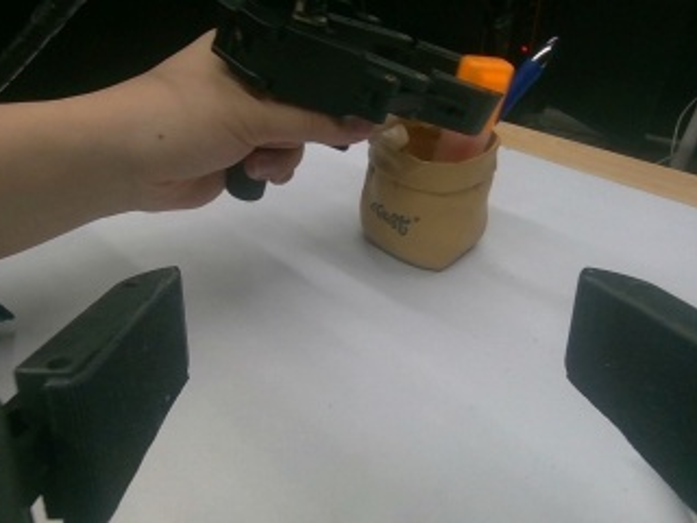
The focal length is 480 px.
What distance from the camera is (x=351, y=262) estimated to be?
1.040 feet

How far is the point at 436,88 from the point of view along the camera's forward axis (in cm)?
22.6

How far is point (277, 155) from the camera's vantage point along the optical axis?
255 millimetres

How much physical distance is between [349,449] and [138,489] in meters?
0.092

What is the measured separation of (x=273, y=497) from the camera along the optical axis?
7.65 inches

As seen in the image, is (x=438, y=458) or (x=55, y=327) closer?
(x=438, y=458)

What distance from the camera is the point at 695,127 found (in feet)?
4.694

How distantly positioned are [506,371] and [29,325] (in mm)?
272

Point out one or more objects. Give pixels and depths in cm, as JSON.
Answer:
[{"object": "tan pen holder", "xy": [430, 214], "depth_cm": 28.0}]

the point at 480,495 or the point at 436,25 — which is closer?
the point at 480,495

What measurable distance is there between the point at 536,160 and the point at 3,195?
15.64 inches

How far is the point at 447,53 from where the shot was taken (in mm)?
255

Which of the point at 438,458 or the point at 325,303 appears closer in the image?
the point at 438,458

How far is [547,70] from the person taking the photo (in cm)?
189.3

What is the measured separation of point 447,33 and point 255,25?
159.6 centimetres

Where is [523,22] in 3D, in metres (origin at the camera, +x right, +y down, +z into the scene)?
(0.681, -0.930, 1.868)

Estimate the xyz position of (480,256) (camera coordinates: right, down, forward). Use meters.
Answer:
(0.088, -0.004, 0.322)

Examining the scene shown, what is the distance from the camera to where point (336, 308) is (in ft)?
0.927
